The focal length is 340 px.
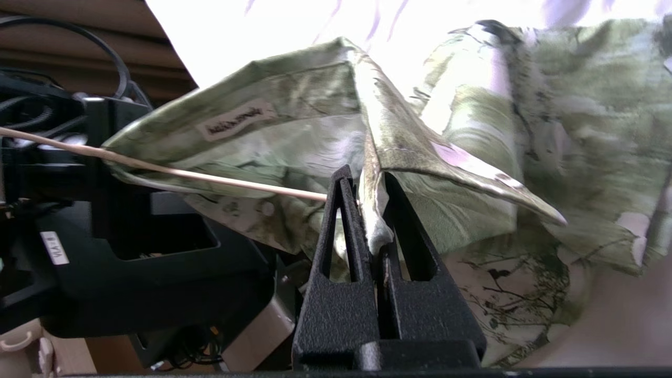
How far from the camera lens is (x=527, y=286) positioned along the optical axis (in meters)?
0.267

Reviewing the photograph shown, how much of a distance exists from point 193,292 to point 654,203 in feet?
1.470

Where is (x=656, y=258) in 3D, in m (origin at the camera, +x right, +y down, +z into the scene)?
(0.212, 0.044, 0.220)

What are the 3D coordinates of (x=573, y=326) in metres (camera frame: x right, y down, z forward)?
(0.186, 0.106, 0.261)

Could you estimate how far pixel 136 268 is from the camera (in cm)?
36.7

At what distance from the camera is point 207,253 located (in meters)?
0.439

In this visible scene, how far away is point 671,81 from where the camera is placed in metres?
0.201

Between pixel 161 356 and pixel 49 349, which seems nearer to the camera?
pixel 161 356

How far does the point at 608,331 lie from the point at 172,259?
1.401ft

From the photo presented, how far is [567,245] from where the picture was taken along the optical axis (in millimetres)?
240

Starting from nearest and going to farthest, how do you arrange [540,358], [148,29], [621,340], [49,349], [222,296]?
1. [621,340]
2. [540,358]
3. [222,296]
4. [49,349]
5. [148,29]

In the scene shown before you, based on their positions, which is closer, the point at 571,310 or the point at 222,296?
the point at 571,310

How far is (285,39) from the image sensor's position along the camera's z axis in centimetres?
40.3

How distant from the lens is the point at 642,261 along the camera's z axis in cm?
21.8

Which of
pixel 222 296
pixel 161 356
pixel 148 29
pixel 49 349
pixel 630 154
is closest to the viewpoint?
pixel 630 154

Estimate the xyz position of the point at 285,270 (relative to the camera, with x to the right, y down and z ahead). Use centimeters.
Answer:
(-7.8, 12.3, 52.3)

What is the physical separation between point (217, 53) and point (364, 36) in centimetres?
25.1

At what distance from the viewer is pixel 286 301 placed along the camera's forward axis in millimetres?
481

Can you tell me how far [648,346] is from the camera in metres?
0.234

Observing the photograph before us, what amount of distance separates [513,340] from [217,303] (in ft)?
1.187

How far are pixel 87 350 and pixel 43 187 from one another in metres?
0.815

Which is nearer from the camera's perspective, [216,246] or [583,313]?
[583,313]

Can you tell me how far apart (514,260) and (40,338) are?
46.67 inches
